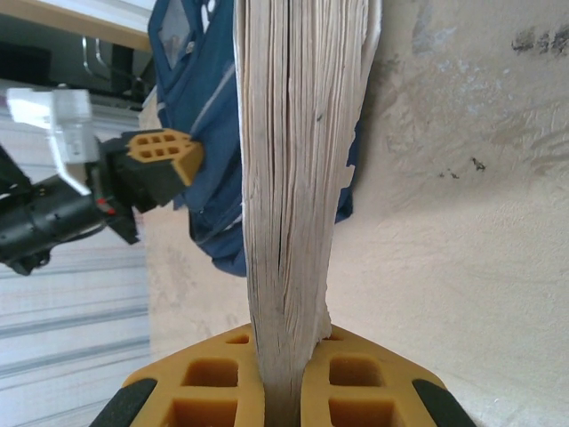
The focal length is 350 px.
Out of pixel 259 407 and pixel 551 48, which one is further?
pixel 551 48

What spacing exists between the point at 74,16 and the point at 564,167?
0.686 meters

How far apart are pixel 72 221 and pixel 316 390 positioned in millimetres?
304

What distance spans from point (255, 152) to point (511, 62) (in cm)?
21.6

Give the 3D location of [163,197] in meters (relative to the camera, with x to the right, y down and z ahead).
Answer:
(-0.112, -0.013, 0.327)

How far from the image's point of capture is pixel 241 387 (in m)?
0.061

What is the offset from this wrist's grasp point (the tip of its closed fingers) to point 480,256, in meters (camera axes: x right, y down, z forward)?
(0.125, -0.005, 0.126)

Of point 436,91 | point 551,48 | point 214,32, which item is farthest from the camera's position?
point 214,32

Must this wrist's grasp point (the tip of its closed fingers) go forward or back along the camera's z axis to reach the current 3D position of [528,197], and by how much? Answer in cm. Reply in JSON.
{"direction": "forward", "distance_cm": 10.5}

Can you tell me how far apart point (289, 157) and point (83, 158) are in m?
0.256

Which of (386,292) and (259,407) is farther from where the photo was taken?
(386,292)

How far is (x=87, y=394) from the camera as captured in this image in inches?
28.94

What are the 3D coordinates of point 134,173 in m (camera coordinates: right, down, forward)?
(-0.126, -0.032, 0.297)

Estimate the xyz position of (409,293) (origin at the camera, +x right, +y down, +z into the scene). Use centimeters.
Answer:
(9.5, 6.1, 26.0)

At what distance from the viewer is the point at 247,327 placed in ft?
0.276

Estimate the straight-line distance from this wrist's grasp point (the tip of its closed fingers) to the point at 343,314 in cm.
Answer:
23.3

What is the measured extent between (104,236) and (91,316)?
0.578 ft

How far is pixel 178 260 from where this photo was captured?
2.104ft

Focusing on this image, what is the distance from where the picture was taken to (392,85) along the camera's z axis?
0.272m

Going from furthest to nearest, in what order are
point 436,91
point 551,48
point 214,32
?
point 214,32, point 436,91, point 551,48

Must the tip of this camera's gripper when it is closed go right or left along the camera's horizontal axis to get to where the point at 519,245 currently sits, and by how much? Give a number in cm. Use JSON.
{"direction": "right", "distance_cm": 13.8}

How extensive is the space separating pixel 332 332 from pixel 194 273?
1.726 feet

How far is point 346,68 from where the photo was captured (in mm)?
59

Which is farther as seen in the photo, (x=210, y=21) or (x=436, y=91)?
(x=210, y=21)

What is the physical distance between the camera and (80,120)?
252 mm

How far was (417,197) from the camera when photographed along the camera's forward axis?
0.255 metres

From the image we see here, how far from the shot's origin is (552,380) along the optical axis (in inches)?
7.49
